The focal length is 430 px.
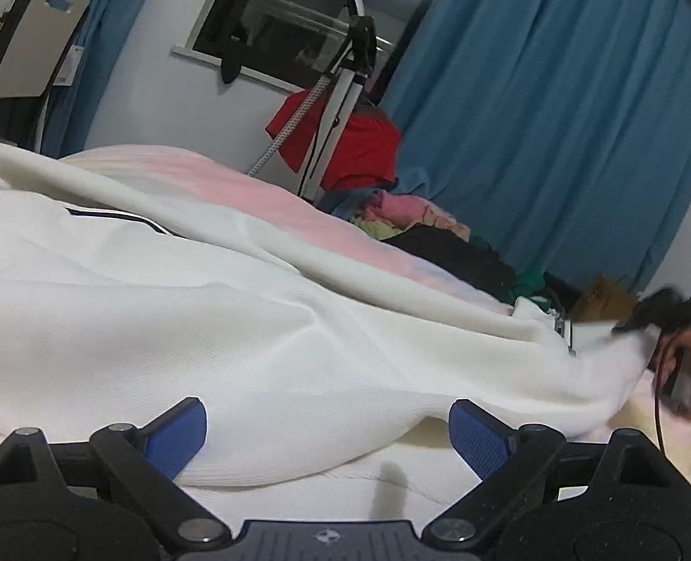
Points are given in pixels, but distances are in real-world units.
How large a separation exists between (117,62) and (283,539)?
213.7cm

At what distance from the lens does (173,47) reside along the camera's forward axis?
1.62 meters

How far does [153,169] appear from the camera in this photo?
468 millimetres

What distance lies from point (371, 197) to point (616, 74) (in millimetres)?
1416

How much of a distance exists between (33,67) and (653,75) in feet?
8.70

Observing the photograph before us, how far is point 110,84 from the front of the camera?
64.20 inches

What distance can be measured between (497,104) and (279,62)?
956mm

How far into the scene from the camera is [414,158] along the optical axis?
171.2 centimetres

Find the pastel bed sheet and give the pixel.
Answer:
(221,175)

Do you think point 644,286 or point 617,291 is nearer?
point 617,291

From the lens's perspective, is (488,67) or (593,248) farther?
(593,248)

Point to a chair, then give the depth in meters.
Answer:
[30, 49], 0.899 meters

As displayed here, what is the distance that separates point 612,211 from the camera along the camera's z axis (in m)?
1.86

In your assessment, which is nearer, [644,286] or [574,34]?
[574,34]

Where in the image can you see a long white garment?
(151,303)

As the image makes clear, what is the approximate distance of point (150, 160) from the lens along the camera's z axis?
0.49 metres

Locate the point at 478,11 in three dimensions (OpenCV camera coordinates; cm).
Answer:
(55.8, -111.9, 148.0)

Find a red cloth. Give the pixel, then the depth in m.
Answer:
(367, 151), 1.383 m

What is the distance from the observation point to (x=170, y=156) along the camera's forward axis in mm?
536

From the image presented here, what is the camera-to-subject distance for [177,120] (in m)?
1.71

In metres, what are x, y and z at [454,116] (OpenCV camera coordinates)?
(0.458, -0.685, 1.677)
